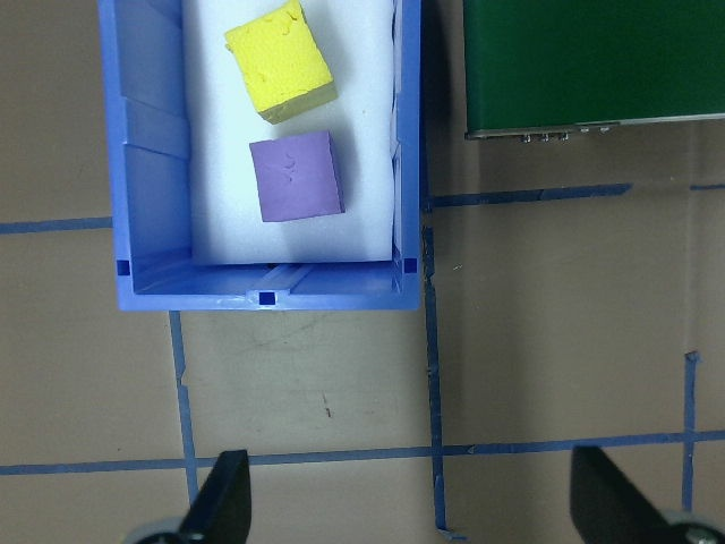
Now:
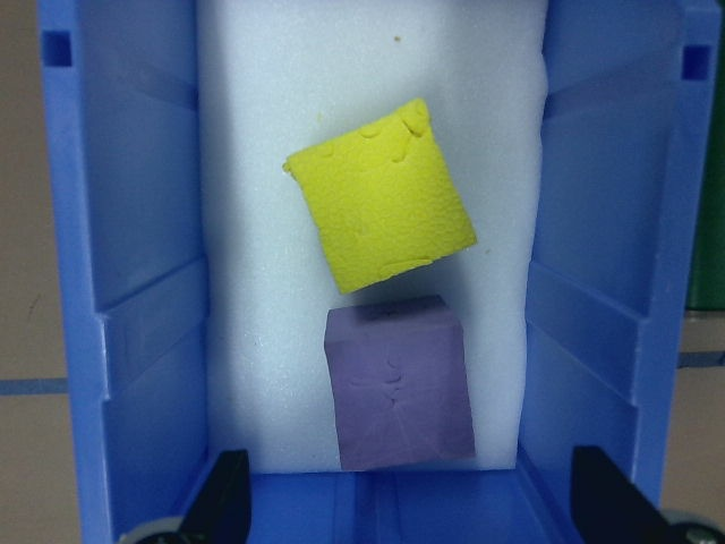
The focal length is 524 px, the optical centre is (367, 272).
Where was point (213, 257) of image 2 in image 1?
[193, 120]
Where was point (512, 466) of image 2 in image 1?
[390, 258]
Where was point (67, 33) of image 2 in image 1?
out of view
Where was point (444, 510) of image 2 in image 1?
[338, 275]
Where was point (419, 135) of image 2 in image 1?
[296, 19]
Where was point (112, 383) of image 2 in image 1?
[128, 143]
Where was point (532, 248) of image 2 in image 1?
[392, 110]
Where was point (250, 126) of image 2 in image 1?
[214, 38]
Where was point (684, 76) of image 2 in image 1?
out of view
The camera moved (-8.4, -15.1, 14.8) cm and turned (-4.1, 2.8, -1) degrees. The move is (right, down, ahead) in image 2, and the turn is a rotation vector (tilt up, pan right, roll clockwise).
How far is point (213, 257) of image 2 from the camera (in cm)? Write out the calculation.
Match in image 1: (193, 120)
Lens distortion: small
With the camera's turn undone = (193, 120) rotated by (4.1, -2.8, 1) degrees = (163, 72)
Shift in y = 72 - 257 = -185 px
Pixels from centre = 72 - 272 = -200 px
Depth = (focal length * move down - pixels from centre * move ahead) / shift = (524 * (-15.1) - (-200) * 14.8) / (-185) = (-7912.4 - (-2960)) / (-185) = -4952.4 / (-185) = 26.8 cm
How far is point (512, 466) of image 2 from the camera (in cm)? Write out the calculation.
Match in image 1: (390, 258)
Lens distortion: small
With the camera's turn undone = (390, 258) rotated by (4.1, -2.8, 1) degrees = (365, 221)
Shift in y = 221 - 466 = -245 px
Pixels from centre = 221 - 272 = -51 px
Depth = (focal length * move down - pixels from centre * move ahead) / shift = (524 * (-15.1) - (-51) * 14.8) / (-245) = (-7912.4 - (-754.8)) / (-245) = -7157.6 / (-245) = 29.2 cm
